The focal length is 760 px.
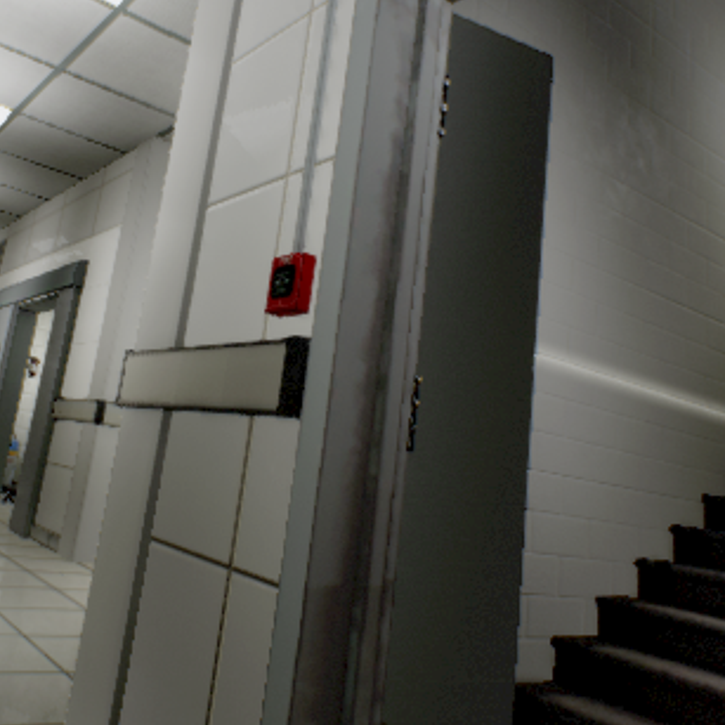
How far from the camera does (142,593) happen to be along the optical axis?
6.94 ft

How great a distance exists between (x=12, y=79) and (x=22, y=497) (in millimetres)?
3427

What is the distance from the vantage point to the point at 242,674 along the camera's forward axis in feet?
5.66

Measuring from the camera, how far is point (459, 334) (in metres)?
1.92

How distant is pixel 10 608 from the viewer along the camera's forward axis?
11.9ft

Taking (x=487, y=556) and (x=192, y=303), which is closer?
(x=487, y=556)

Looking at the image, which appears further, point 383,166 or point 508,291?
point 508,291

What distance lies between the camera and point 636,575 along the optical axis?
12.8ft

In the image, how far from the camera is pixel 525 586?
337 cm

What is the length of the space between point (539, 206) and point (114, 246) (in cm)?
467

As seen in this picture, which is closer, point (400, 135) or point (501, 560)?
point (400, 135)

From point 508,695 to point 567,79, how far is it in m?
2.92

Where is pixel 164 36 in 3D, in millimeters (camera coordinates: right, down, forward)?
(-1208, -1995, 4297)

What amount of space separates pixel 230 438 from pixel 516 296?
819 mm

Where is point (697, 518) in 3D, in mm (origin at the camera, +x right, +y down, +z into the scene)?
(1672, 762, 4318)

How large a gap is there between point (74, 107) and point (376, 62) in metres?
4.40

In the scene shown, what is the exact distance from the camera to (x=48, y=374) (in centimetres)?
633

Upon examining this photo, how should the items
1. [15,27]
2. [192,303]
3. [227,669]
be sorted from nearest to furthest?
[227,669] < [192,303] < [15,27]

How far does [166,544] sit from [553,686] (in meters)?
1.97

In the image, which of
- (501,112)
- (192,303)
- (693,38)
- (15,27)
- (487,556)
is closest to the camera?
(487,556)

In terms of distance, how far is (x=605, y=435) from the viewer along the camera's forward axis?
3.81 metres

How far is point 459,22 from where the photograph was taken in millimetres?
1991

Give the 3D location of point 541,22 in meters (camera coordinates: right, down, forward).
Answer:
(0.84, -1.65, 3.65)
